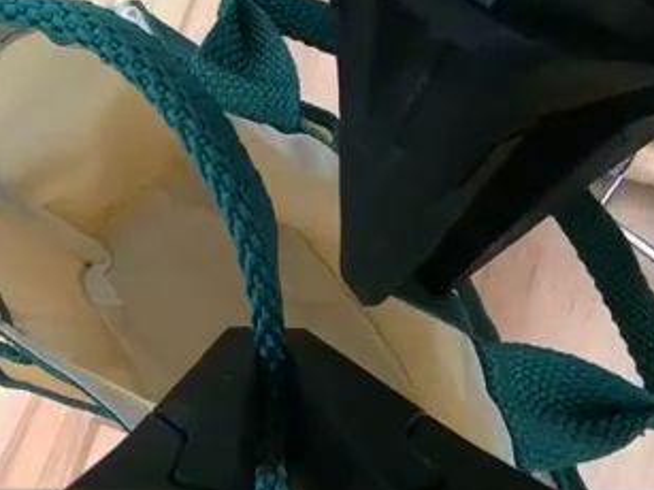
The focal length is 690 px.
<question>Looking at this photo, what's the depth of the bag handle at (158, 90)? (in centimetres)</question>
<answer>9.7</answer>
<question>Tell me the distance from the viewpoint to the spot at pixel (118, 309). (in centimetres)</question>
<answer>14.5</answer>
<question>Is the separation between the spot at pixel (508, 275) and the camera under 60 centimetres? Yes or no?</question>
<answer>yes</answer>
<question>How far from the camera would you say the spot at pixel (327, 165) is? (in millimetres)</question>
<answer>145</answer>
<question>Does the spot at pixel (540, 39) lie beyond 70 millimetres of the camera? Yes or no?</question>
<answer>yes</answer>
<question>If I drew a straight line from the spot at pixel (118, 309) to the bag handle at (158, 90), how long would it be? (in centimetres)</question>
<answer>6.4</answer>
